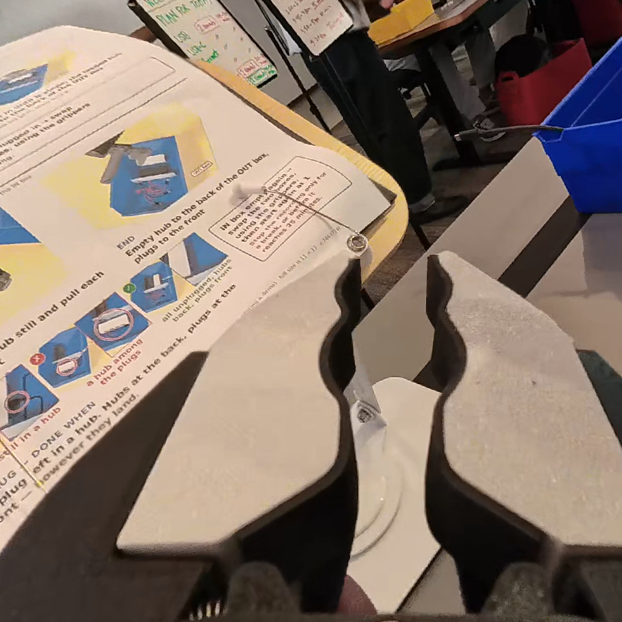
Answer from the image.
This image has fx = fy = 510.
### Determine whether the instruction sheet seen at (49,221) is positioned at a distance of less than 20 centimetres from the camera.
Nope

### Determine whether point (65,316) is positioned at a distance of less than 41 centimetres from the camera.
Yep

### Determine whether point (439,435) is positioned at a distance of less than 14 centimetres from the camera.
Yep

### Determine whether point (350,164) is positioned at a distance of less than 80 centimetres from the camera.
Yep

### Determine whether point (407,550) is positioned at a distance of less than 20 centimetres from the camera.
Nope

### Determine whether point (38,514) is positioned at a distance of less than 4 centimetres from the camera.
Nope

